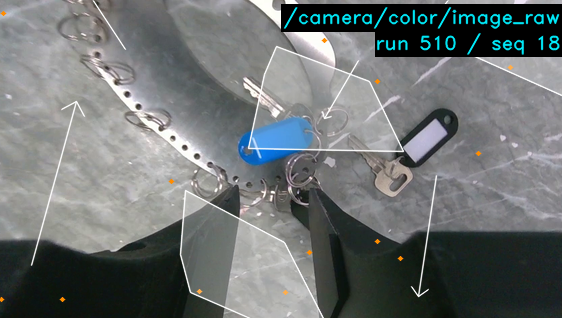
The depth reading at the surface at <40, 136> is 18.9 centimetres.
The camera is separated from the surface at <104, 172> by 19.5 centimetres.
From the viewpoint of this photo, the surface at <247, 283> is 21.2 centimetres away.
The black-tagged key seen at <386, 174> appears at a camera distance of 20.0 centimetres.
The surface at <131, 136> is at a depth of 19.1 centimetres.
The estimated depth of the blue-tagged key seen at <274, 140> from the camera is 18.2 centimetres.
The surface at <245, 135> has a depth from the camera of 18.7 centimetres.
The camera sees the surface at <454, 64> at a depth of 18.9 centimetres.
